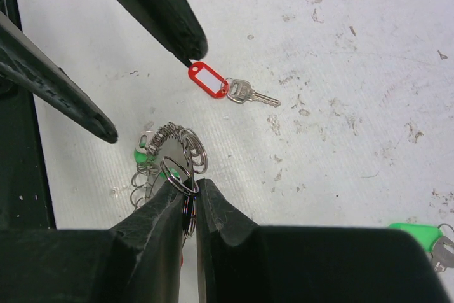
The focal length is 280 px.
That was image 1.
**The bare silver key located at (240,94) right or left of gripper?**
right

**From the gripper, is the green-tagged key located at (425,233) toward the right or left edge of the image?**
right

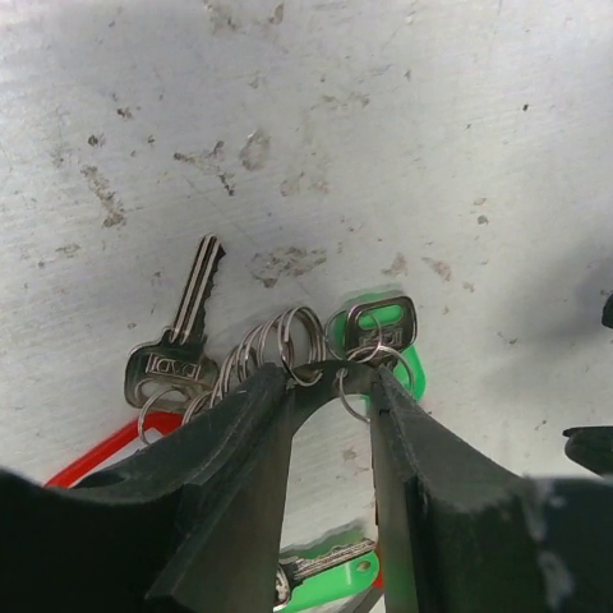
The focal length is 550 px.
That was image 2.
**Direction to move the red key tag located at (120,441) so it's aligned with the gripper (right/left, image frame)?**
right

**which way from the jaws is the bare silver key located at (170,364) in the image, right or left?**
left

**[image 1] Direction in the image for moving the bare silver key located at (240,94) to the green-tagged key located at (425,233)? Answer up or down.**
down

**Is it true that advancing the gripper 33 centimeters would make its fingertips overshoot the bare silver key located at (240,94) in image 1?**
yes

